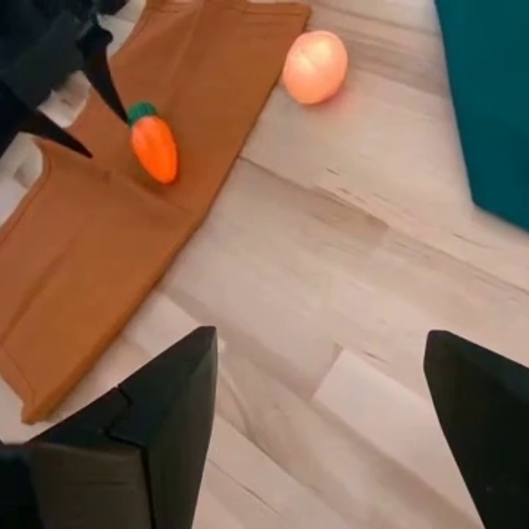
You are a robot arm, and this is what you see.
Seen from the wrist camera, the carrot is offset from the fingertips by 0.12m left.
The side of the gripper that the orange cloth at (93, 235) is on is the left.
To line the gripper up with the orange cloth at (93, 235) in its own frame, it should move 0.18m left and 0.08m down.
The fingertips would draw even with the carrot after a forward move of 0.35m.
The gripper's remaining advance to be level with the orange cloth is 0.35m.
